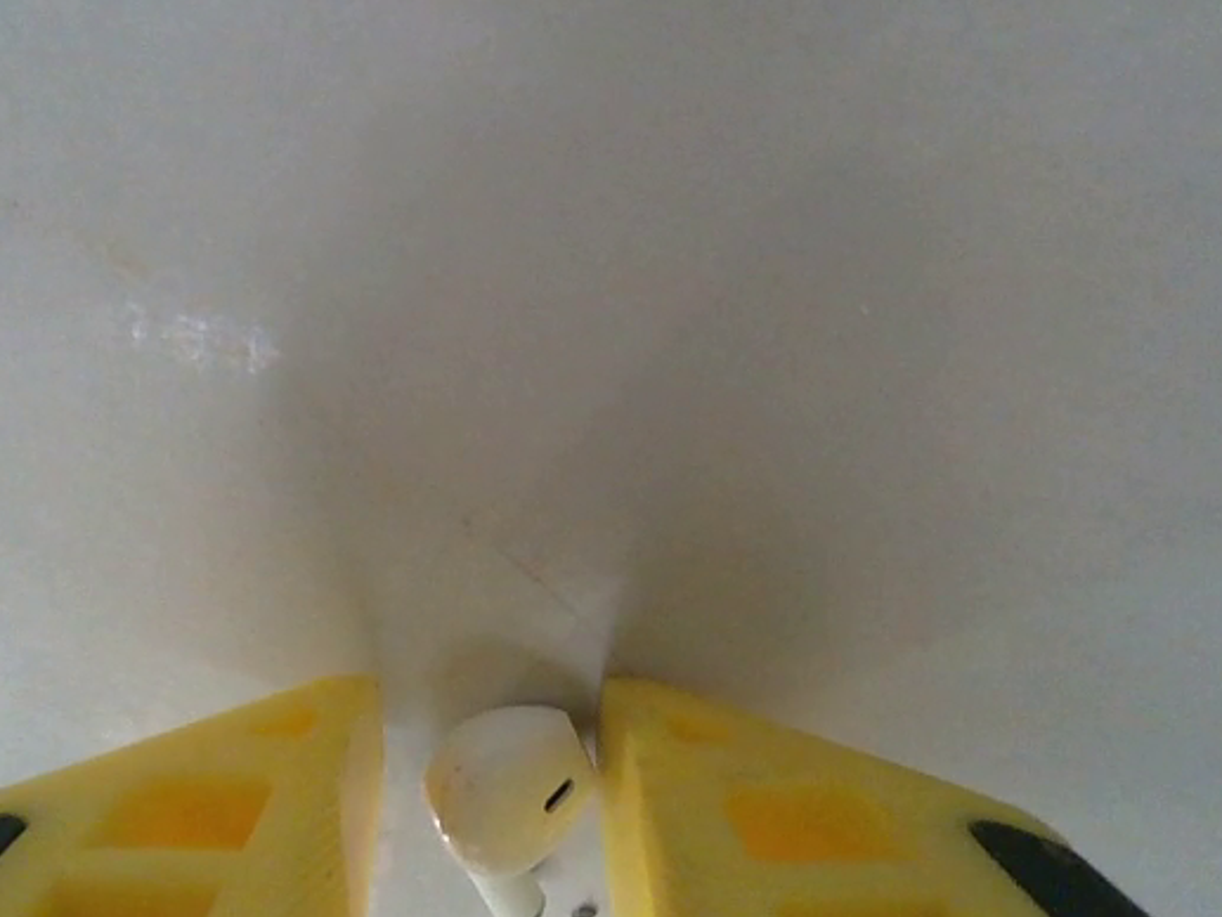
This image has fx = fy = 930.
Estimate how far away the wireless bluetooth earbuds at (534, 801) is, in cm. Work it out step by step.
True size: about 1.6 cm
Opposite edges: (451, 850), (594, 767)
Size in the image = sqrt((594 - 451)^2 + (850 - 767)^2) = 165 px
Depth = focal length * true size / size in the image = 930 * 1.6 / 165 = 9.0 cm
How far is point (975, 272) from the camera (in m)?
0.066
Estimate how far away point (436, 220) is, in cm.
7.1
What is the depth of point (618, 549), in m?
0.083
